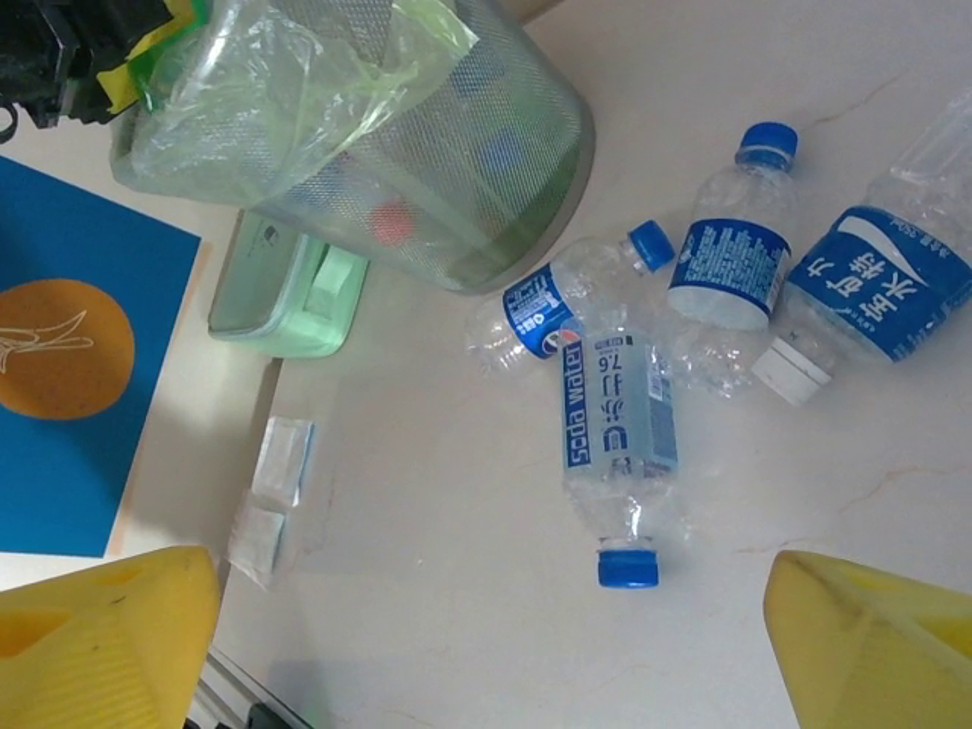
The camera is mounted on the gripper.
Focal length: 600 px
Please report the distance between the lens and the ribbed white cap. Report lengths in inches.
Answer: 11.0 in.
Jaw opening for the ribbed white cap? Report lengths in inches.
Answer: 1.1 in.
